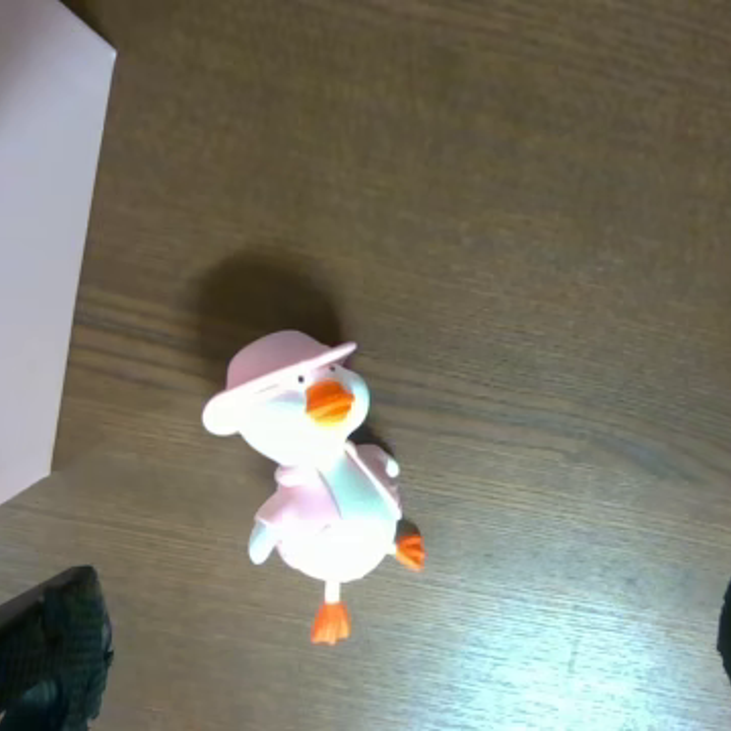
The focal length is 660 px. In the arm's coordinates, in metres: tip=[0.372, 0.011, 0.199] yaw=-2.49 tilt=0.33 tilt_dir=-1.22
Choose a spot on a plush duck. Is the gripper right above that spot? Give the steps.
Plush duck: pixel (291, 403)
Going straight down, the gripper lands at: (379, 390)
Gap right in the image ≈ -0.034 m
Gap up in the image ≈ 0.003 m
Image right, in the arm's axes = (cos(yaw), sin(yaw)) = (cos(-2.49), sin(-2.49)) = (-0.795, -0.606)
Image up, in the arm's axes = (-sin(yaw), cos(yaw)) = (0.606, -0.795)
Move = gap right × image right + gap up × image up = -0.034 × (-0.795, -0.606) + 0.003 × (0.606, -0.795) = (0.029, 0.018) m
Goal = tip + move = (0.372, 0.011) + (0.029, 0.018) = (0.401, 0.029) m
Distance to move = √(0.029² + 0.018²) = 0.034 m
Lined up (within 0.02 m)? 0.034 ≥ 0.02, so no
